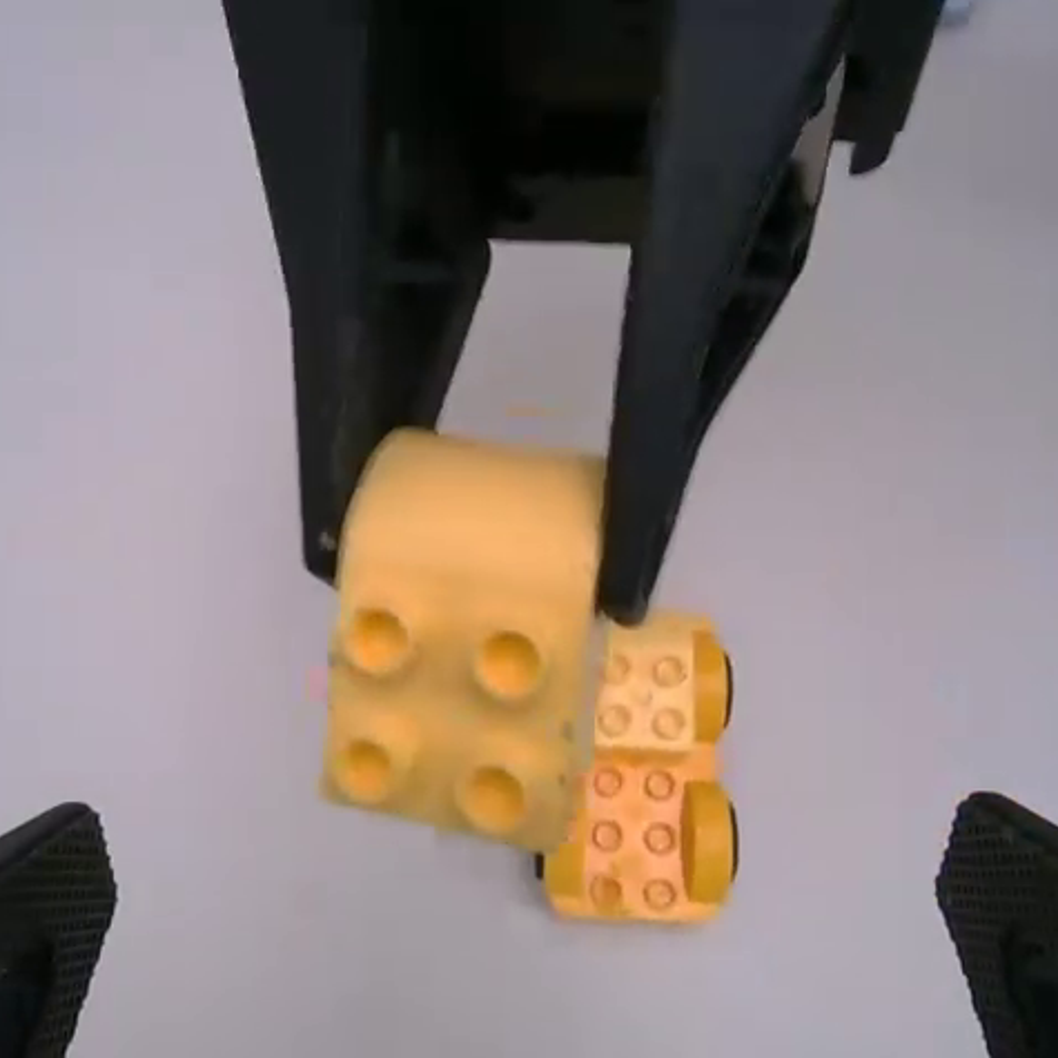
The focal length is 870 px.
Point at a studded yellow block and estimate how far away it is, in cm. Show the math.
Position in the image: (464, 655)
Endpoints: (445, 830), (490, 445)
Size in pixels = sqrt((490 - 445)**2 + (830 - 445)**2) = 388 px
Actual size ~ 4.8 cm
Depth = focal length * actual size / size in pixels = 870 * 4.8 / 388 = 10.8 cm
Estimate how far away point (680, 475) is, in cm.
9.7
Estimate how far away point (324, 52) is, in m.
0.10
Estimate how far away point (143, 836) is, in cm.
28.3
